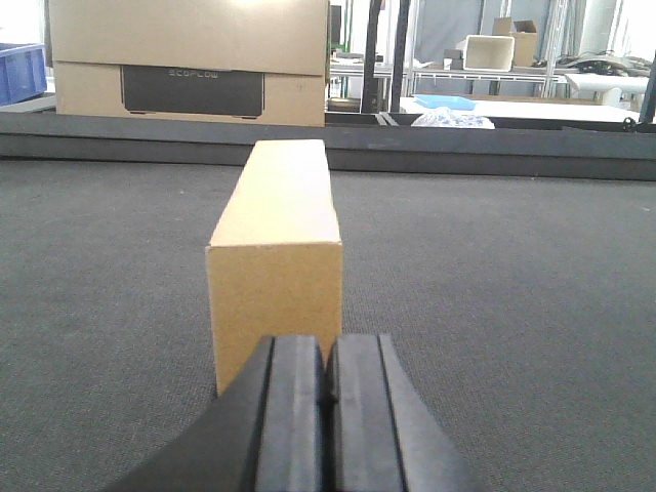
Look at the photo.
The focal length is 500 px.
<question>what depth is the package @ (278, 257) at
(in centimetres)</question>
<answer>Approximately 20.4 cm.</answer>
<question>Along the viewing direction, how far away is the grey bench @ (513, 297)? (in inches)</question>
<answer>19.2 in or so.</answer>
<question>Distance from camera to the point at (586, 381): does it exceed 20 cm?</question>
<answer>Yep.</answer>
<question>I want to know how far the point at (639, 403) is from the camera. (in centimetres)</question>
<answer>Depth: 34.9 cm.</answer>
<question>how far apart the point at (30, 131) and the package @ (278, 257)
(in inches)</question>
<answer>I'd say 33.0 in.</answer>
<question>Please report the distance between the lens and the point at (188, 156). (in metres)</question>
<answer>That's 0.894 m.</answer>
